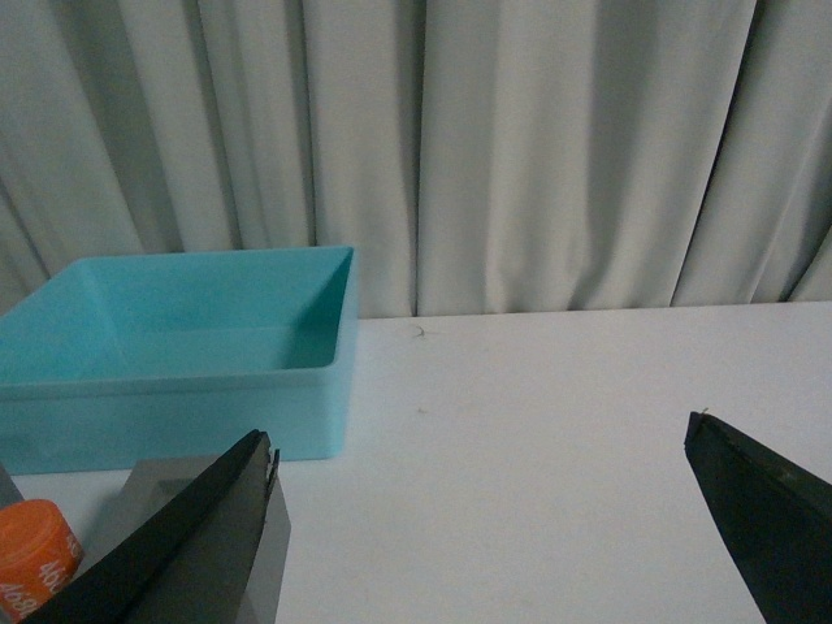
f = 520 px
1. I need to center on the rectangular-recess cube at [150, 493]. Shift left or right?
left
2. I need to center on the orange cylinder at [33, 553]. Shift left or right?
left
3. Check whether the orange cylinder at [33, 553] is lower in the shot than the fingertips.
yes
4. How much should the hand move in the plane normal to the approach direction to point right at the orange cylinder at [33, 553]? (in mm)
220 millimeters to the left, 185 millimeters down
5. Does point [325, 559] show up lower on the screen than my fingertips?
yes
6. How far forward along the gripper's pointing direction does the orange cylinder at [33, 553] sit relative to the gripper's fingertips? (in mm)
around 104 millimeters
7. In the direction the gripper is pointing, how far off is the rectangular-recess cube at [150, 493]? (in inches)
around 5.6 inches
